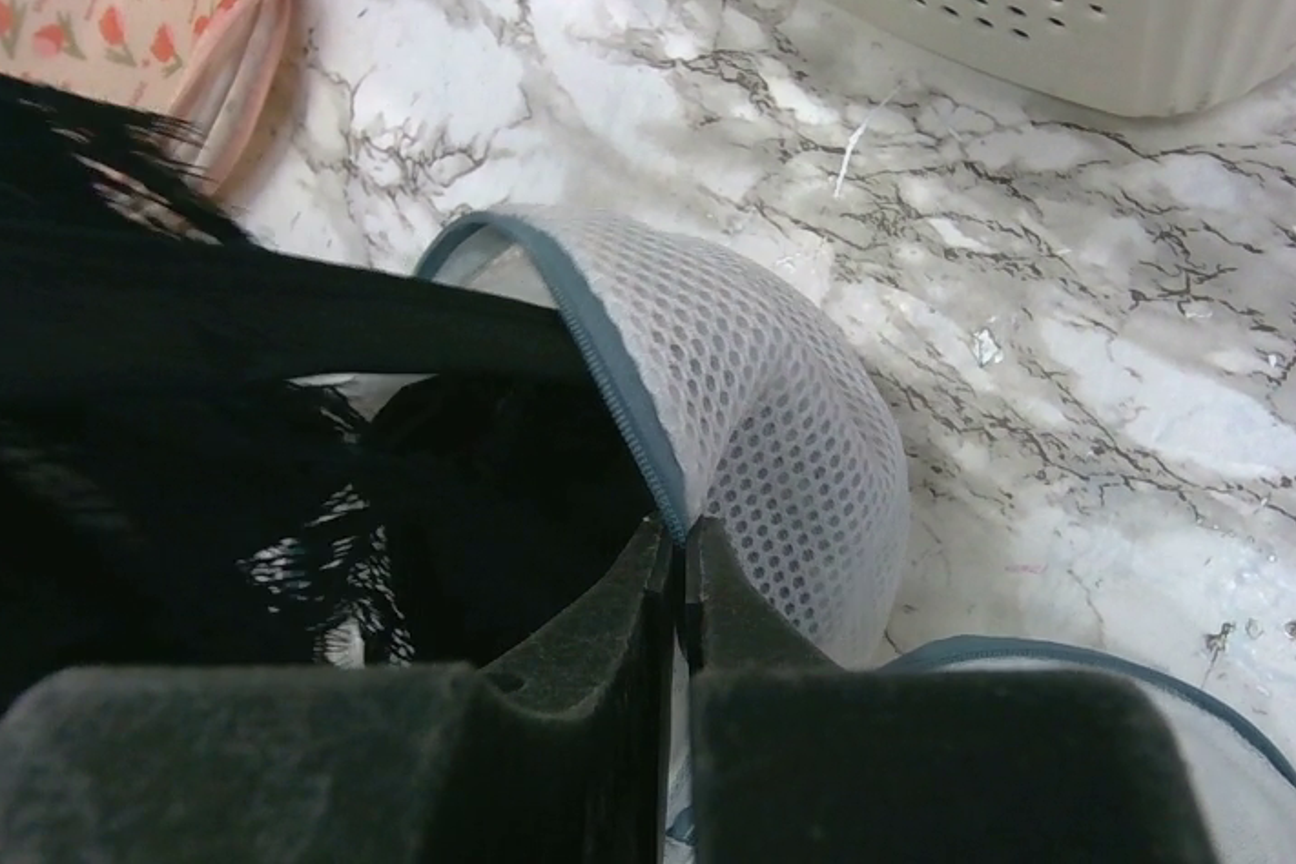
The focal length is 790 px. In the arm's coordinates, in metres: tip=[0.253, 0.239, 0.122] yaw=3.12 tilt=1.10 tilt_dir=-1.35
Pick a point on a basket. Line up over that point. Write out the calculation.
Basket: pixel (1129, 51)
Going straight down, the gripper lands at: (842, 543)
Offset right in the image ≈ 0.089 m
Offset up in the image ≈ 0.113 m
Image right, in the arm's axes = (cos(yaw), sin(yaw)) = (cos(3.12), sin(3.12)) = (-1.000, 0.022)
Image up, in the arm's axes = (-sin(yaw), cos(yaw)) = (-0.022, -1.000)
Move = offset right × image right + offset up × image up = 0.089 × (-1.000, 0.022) + 0.113 × (-0.022, -1.000) = (-0.091, -0.111) m
Target = tip + move = (0.253, 0.239) + (-0.091, -0.111) = (0.162, 0.128) m
Length of the move = √((-0.091)² + (-0.111)²) = 0.144 m
Already lined up (within 0.02 m)? 0.144 ≥ 0.02, so no
